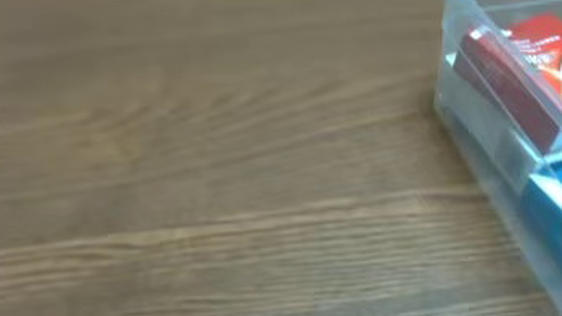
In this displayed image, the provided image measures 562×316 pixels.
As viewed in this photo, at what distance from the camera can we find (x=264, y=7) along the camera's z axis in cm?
49.4

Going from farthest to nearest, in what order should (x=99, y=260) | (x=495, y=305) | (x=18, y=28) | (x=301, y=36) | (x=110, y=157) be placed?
(x=18, y=28) > (x=301, y=36) > (x=110, y=157) > (x=99, y=260) > (x=495, y=305)

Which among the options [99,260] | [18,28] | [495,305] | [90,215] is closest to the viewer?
[495,305]

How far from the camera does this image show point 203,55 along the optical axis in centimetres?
44.0

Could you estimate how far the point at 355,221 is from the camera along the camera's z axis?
0.305m

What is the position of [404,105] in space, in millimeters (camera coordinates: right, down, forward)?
(91, -38, 380)

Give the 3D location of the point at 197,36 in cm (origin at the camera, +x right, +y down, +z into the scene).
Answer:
(-7.0, -10.3, 46.1)

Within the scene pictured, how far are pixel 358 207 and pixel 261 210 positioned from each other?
0.191 ft

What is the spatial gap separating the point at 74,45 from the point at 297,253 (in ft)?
0.944

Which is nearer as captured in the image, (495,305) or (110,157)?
(495,305)

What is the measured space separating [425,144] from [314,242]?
111 mm

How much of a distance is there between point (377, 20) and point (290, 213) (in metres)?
0.235

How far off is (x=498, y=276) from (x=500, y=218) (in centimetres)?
4.3

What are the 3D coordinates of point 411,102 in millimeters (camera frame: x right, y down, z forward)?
(97, -40, 383)

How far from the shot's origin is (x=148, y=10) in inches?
19.57

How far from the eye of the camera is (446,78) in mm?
346

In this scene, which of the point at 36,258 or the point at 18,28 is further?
the point at 18,28

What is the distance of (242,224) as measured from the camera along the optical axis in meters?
0.308

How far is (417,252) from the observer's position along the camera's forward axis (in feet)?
0.941

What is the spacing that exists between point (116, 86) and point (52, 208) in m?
0.123

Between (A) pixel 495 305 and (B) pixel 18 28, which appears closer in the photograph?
(A) pixel 495 305

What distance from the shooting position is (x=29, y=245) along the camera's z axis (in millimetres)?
306

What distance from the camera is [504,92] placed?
283mm
